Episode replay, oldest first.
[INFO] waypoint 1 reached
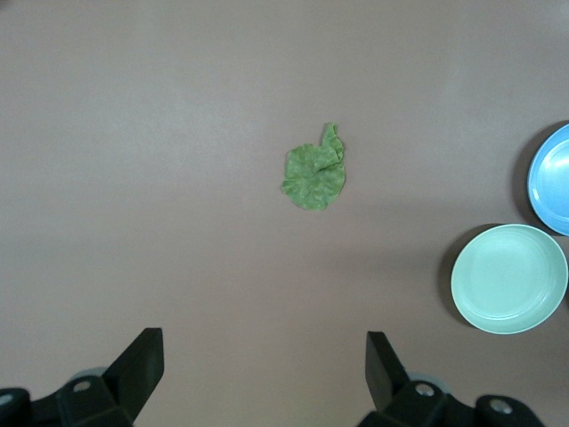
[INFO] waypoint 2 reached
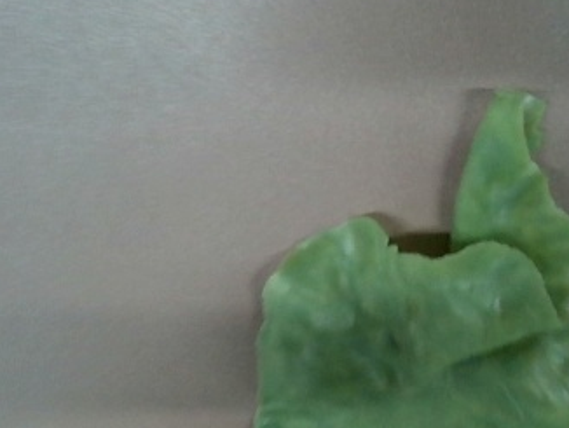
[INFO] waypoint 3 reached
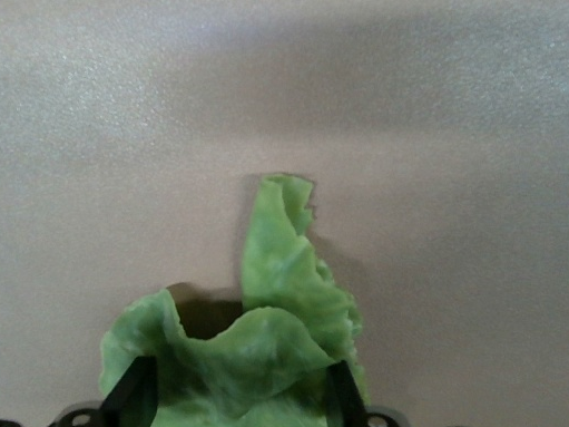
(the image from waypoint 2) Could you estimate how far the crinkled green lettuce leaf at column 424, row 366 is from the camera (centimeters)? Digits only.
20.9
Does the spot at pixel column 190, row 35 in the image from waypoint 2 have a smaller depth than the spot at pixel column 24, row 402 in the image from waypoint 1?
No.
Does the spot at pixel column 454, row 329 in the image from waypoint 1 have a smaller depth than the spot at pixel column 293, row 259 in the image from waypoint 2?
No.
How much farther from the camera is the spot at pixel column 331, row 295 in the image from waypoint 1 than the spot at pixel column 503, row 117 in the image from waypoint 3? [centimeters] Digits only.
50.0
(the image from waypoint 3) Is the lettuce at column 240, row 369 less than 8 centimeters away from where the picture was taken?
No.
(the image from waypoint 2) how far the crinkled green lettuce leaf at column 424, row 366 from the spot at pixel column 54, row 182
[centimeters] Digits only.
13.0
